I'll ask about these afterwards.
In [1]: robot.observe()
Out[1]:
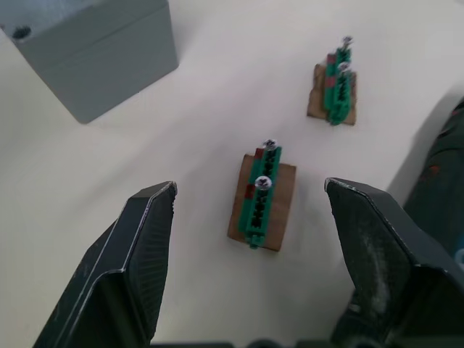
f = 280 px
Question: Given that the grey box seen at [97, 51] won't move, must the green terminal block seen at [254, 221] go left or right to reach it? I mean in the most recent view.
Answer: left

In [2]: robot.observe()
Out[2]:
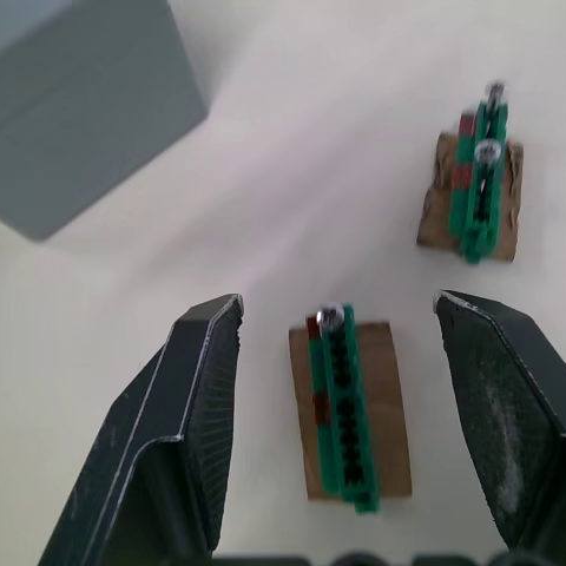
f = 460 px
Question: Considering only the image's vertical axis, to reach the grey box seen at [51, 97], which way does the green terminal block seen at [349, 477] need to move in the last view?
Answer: up

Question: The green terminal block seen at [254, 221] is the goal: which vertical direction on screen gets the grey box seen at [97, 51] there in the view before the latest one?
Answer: down

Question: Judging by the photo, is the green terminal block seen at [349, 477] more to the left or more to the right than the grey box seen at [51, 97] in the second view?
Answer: right

